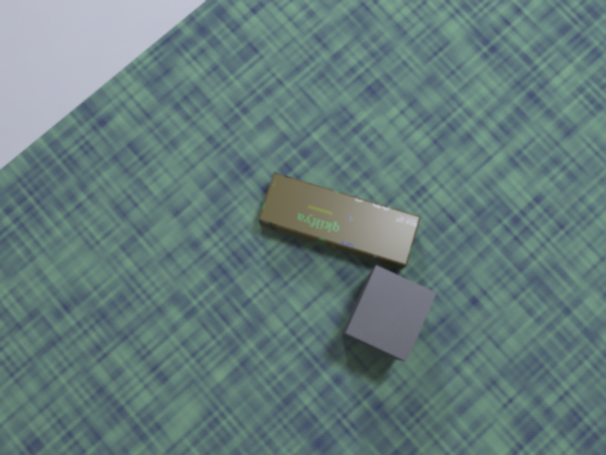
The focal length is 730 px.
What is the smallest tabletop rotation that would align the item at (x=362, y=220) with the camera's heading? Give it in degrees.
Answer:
70
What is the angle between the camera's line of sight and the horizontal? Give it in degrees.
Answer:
81
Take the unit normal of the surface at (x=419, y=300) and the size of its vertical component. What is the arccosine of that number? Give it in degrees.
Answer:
0
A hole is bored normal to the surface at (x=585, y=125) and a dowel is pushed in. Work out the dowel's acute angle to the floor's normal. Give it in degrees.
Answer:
0
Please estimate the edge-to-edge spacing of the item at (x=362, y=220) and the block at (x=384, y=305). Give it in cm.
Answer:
0.7
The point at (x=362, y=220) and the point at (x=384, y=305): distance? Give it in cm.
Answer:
4.7
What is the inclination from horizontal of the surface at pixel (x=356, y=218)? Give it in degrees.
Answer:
0
